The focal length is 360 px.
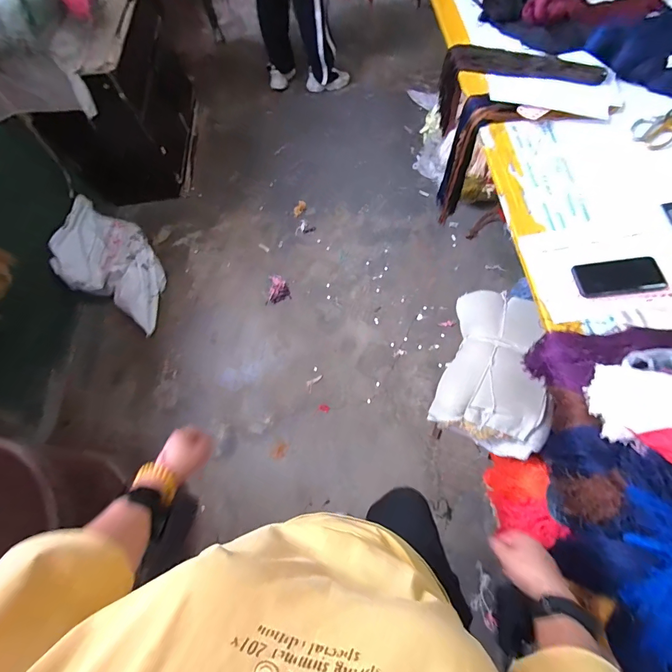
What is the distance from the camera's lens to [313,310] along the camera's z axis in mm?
1524

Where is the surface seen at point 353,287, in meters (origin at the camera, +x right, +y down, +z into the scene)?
(0.078, -0.213, 1.547)

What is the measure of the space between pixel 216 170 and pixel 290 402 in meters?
1.248

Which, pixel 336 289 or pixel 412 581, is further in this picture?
pixel 336 289

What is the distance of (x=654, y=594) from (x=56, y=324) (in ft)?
5.525

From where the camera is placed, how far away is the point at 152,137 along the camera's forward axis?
4.740 feet

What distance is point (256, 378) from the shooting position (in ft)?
4.675

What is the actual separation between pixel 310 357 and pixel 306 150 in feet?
3.699

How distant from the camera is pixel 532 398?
860 millimetres

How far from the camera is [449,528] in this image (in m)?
1.204

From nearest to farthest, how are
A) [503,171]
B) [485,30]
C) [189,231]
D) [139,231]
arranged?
[503,171], [485,30], [139,231], [189,231]

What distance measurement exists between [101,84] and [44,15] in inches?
7.59

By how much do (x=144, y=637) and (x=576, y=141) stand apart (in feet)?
3.981

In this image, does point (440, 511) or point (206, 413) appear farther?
point (206, 413)

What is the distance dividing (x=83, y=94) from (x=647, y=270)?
5.477 feet

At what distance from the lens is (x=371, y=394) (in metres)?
1.369

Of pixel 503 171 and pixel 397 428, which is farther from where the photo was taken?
pixel 397 428

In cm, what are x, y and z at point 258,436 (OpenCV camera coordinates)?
(-29.2, 37.7, 133.0)

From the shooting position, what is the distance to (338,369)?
1.410m

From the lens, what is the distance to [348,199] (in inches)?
69.20

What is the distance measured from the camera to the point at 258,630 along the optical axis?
210 mm

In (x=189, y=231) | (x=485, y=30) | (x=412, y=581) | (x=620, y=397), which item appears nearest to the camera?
(x=412, y=581)

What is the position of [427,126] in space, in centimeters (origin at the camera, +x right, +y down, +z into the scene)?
(47.8, -109.6, 185.3)
